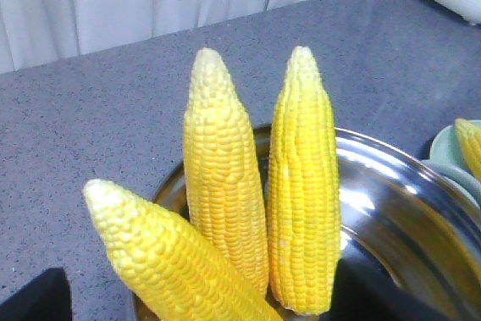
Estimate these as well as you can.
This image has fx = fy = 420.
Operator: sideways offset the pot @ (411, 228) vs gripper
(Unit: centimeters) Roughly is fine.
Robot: Right 16 cm.
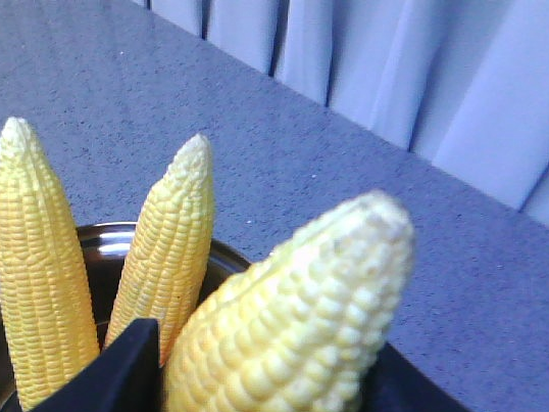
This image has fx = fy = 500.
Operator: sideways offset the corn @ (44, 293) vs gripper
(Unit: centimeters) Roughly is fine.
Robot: Left 12 cm.
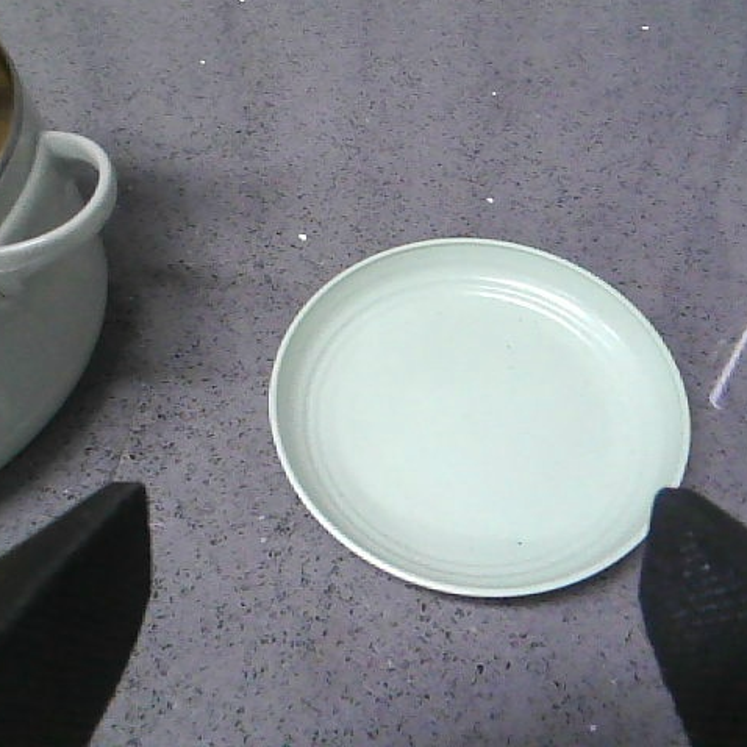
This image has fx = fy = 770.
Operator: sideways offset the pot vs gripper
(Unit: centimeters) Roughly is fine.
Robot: Left 15 cm.
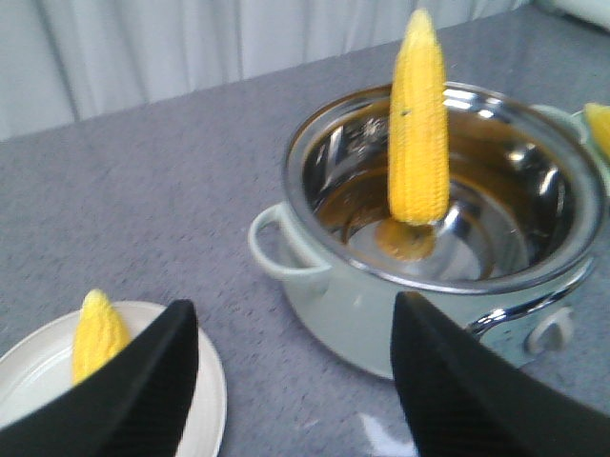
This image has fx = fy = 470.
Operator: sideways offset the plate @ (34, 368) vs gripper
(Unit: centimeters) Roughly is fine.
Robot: Left 21 cm.
